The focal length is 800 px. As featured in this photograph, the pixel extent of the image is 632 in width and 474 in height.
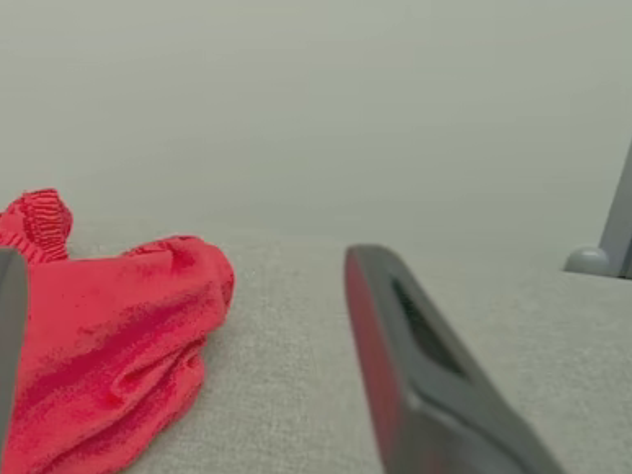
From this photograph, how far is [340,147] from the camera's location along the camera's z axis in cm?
80.1

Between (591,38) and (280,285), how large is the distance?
0.45 meters

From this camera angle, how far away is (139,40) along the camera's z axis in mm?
755

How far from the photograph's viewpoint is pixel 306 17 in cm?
74.1

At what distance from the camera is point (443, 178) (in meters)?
0.81

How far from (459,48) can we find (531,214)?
185 mm

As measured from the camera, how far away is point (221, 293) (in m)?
0.34

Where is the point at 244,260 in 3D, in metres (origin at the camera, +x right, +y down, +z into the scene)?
(-0.041, 0.014, 0.458)

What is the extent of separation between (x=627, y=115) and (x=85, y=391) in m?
0.63

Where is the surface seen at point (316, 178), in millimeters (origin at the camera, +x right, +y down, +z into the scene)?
(-2, -57, 817)

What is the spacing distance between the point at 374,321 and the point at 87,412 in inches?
8.66

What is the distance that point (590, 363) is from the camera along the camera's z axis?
40.1 centimetres

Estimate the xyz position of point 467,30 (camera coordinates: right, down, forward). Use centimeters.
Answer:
(13.6, -18.7, 74.4)

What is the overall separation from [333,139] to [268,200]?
0.306 ft

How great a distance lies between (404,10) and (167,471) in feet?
1.78

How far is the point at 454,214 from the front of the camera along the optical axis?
830 millimetres

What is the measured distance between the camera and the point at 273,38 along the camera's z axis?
75.1 centimetres

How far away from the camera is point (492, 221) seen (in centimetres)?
83.2
